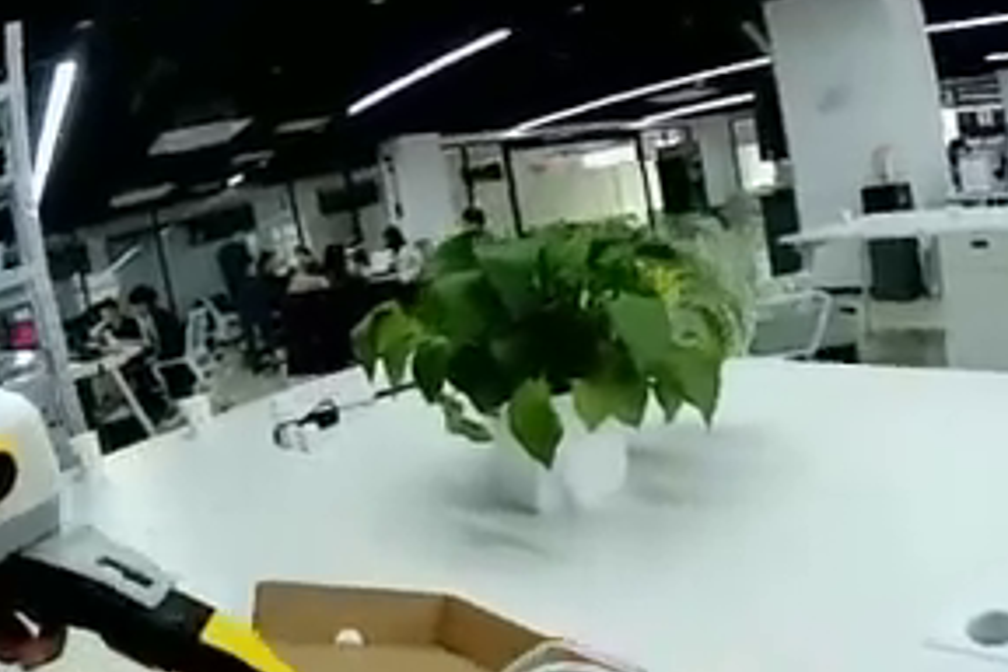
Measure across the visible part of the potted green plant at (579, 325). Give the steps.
Actual size ≈ 28.0 cm
Opposite edges: (465, 440), (666, 240)
Size in pixels = √((666 - 465)² + (440 - 240)²) = 284 px
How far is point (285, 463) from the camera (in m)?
1.112
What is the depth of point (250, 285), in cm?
555.9
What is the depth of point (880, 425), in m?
0.808
